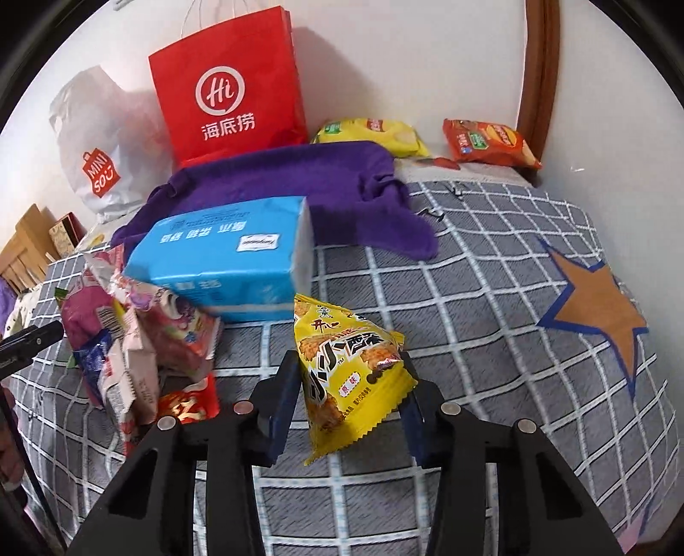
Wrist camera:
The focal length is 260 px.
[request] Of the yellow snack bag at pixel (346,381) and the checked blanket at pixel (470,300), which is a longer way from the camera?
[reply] The checked blanket, I'd say.
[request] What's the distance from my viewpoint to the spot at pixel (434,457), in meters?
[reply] It's roughly 0.063 meters from the lens.
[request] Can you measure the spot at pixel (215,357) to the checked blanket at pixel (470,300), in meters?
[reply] Just about 0.193 meters.
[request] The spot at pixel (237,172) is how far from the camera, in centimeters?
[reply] It's about 36.2 centimeters away.
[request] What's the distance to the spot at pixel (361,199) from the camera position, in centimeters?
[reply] 26.8 centimeters, roughly.
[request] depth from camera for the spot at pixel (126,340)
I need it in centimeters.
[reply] Around 12.1 centimeters.
